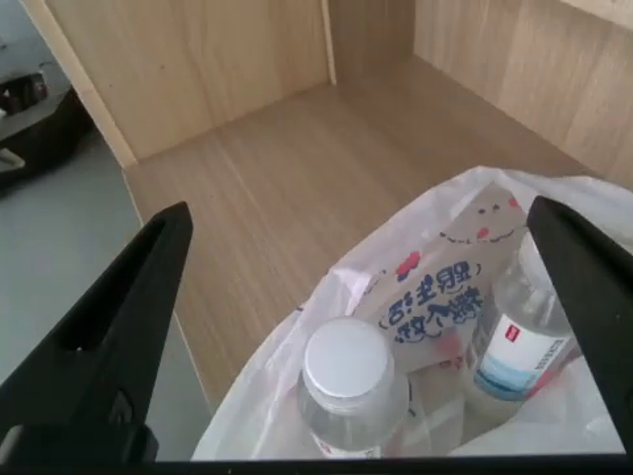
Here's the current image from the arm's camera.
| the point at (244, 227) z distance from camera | 46 cm |
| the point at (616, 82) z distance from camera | 36 cm |
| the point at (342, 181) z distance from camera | 48 cm |
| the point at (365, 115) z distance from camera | 55 cm |
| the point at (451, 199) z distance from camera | 29 cm |
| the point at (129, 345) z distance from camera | 8 cm |
